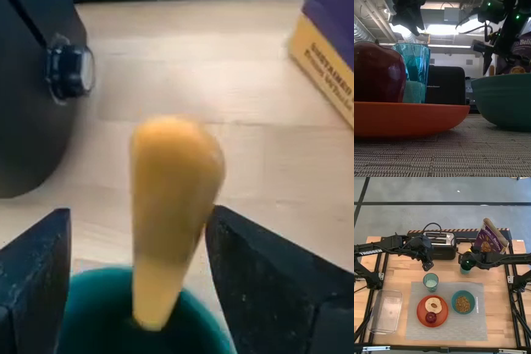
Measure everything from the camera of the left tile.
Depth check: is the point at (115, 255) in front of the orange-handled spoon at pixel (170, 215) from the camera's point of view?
no
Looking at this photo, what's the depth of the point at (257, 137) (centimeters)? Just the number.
25.8
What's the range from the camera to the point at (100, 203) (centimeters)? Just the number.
25.0
